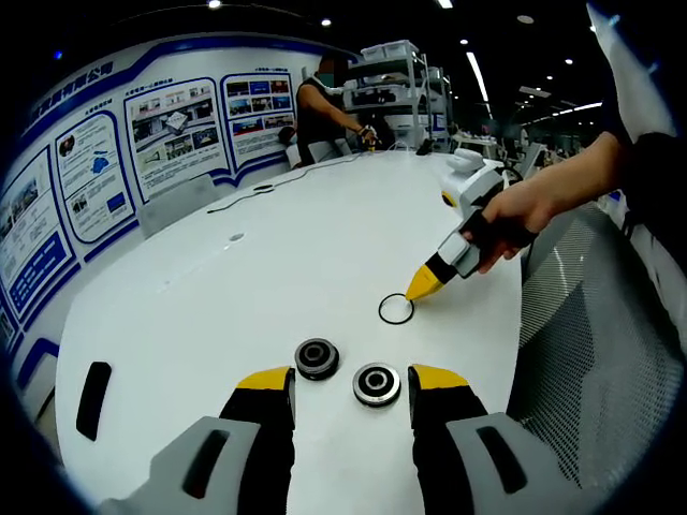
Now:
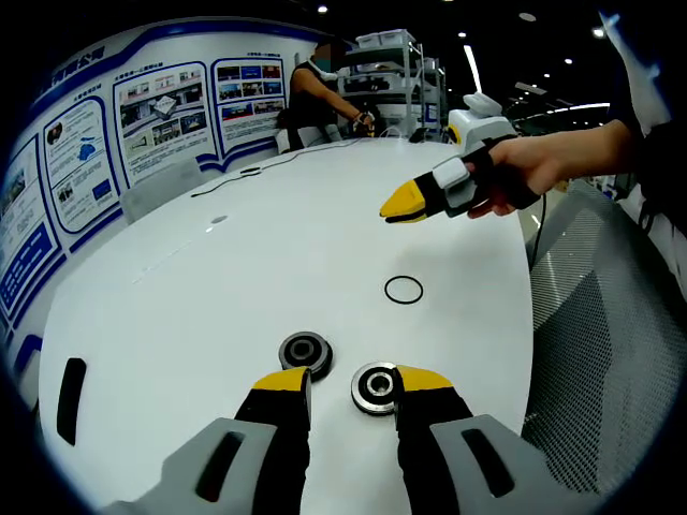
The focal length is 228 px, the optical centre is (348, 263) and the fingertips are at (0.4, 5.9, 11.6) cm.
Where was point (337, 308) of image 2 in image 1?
[344, 318]
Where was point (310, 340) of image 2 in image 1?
[320, 345]
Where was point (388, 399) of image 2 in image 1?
[383, 392]
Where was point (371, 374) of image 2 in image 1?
[369, 373]
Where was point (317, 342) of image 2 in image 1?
[326, 347]
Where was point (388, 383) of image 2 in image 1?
[382, 379]
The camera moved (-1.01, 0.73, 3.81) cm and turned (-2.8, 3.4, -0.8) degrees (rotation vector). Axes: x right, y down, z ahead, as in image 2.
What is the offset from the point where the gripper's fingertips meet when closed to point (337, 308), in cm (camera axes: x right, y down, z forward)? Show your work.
In image 1: (344, 318)
Lens distortion: small
Corrected for the turn = (344, 318) rotated by (2.8, -3.4, 0.8) degrees = (330, 306)
Disparity in x = 330 - 337 = -7 px, too small to triangulate
Depth ≈ 23.5 cm
Right of the camera = (x - centre x) · depth / focal length = (337 - 348) · 23.5 / 228 = -1.1 cm
Down from the camera = (y - centre y) · depth / focal length = (308 - 263) · 23.5 / 228 = 4.6 cm
From the fingertips = (right, down, depth) - fingertips = (-1.1, 4.6, 23.5) - (0.4, 5.9, 11.6) = (-1.5, -1.3, 11.9) cm
If I closed now, would that point be between the fingertips? no
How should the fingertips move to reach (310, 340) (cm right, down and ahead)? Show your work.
In image 1: (320, 345)
Lens distortion: small
Corrected for the turn = (320, 345) rotated by (2.8, -3.4, 0.8) degrees = (306, 333)
Disparity in y = 333 - 340 = -7 px, too small to triangulate
Depth ≈ 18.3 cm
Right of the camera ≈ -3.2 cm
Down from the camera ≈ 6.5 cm
From the fingertips = (right, down, depth) - fingertips = (-3.2, 6.5, 18.3) - (0.4, 5.9, 11.6) = (-3.6, 0.6, 6.7) cm
If I closed now, would that point be between the fingertips? no
